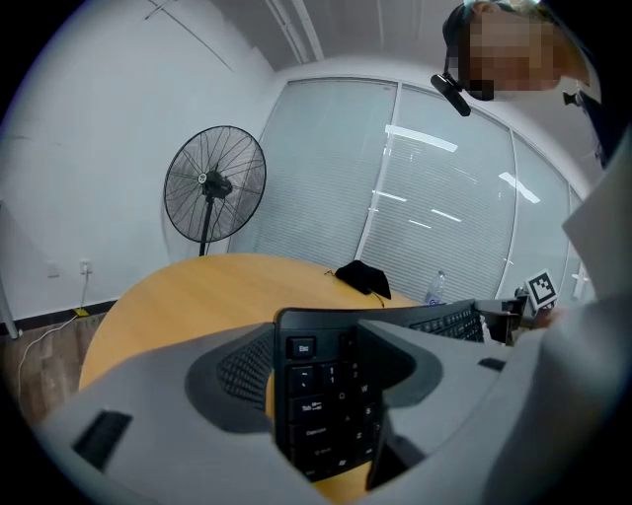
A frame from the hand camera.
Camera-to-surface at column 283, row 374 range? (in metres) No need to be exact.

0.07 metres

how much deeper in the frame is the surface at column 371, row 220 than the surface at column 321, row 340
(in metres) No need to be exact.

0.71 metres

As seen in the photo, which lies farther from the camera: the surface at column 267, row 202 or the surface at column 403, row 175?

the surface at column 267, row 202

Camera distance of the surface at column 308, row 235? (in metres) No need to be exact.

0.91 metres

